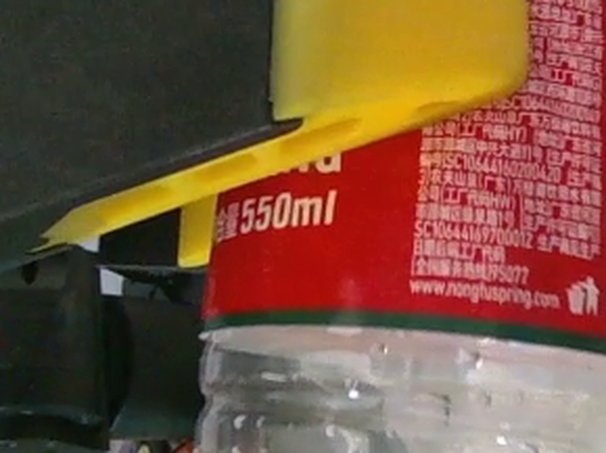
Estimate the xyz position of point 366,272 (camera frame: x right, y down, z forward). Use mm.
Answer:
(8, 6, 100)

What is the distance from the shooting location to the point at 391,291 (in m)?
0.10

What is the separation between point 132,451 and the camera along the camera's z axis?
1.436ft

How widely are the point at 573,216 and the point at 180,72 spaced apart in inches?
2.02

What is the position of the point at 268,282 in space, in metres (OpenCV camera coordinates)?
(-0.004, 0.007, 0.107)

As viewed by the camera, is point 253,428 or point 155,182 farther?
point 253,428

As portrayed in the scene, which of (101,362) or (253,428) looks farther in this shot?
(101,362)

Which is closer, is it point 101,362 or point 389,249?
point 389,249

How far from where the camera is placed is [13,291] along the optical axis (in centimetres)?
29.8

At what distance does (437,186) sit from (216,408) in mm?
44

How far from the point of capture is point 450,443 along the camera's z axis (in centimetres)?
9.7

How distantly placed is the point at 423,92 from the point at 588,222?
0.03m

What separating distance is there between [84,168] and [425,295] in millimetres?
42

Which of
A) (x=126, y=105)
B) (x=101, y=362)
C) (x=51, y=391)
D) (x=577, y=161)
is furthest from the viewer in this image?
(x=101, y=362)

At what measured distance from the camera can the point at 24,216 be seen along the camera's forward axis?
0.08m

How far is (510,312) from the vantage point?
0.10m

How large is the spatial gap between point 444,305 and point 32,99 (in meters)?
0.05

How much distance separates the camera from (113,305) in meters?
0.34

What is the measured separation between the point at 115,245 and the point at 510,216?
8.6cm

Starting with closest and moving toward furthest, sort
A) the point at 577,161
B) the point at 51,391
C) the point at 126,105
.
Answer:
the point at 126,105 → the point at 577,161 → the point at 51,391

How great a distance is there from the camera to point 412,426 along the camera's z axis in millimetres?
98

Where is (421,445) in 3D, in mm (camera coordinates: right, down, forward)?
(14, 26, 98)

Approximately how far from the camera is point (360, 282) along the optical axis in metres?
0.10
